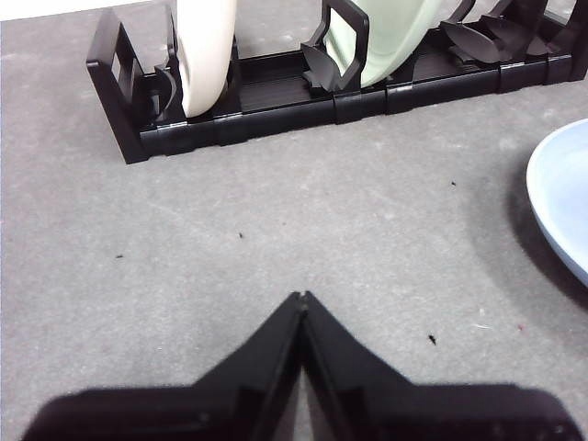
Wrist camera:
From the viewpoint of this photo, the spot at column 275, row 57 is 0.41 metres away.
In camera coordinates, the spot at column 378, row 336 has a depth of 0.21 metres.
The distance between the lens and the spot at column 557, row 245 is 0.21 metres.
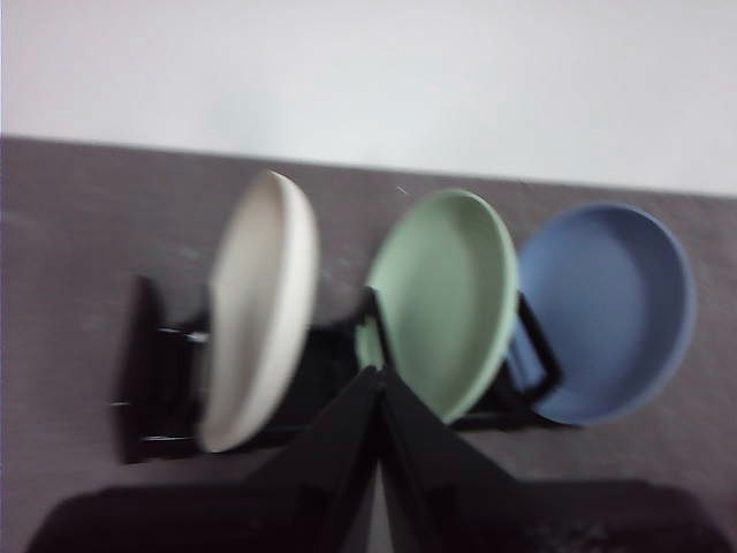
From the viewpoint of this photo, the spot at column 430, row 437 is 0.09 metres away.
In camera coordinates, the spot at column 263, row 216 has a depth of 0.41 metres.
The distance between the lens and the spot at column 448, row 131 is 0.74 metres.
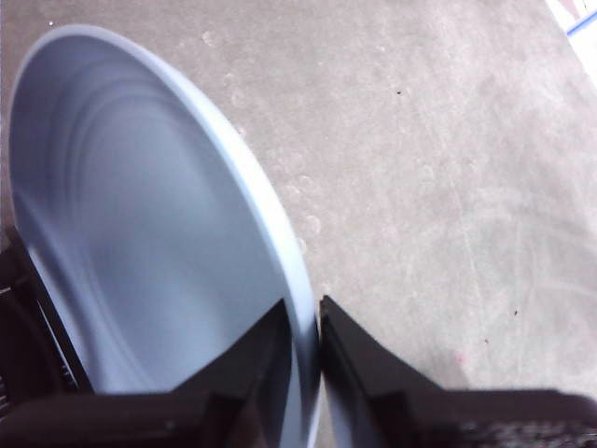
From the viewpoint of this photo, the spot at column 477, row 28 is 0.55 metres away.
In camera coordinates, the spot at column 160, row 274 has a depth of 0.19 metres.
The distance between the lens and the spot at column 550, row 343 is 0.43 metres.
